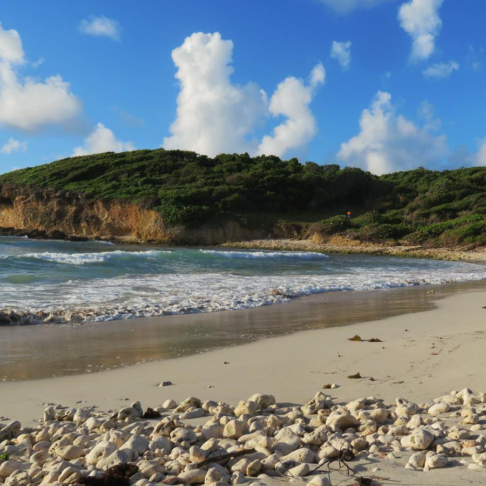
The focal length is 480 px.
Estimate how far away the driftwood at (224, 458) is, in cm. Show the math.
Opposite edges: (193, 465), (254, 449)
Actual span ≈ 33.4 cm
Span in pixels = √((254 - 193)² + (465 - 449)²) = 63 px
Depth = focal length × actual span / span in pixels = 480 × 33.4 / 63 = 254.5 cm
